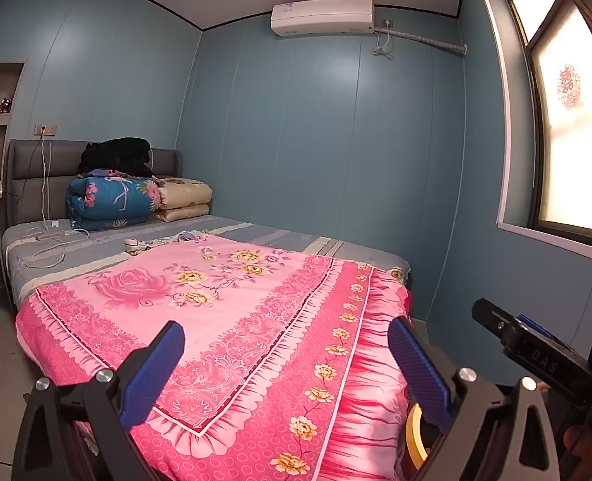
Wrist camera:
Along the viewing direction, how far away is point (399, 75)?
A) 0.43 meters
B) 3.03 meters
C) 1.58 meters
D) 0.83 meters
C) 1.58 meters
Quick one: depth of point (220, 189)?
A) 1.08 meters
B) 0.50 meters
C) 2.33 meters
C) 2.33 meters
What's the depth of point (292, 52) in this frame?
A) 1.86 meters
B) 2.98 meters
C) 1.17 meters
A) 1.86 meters
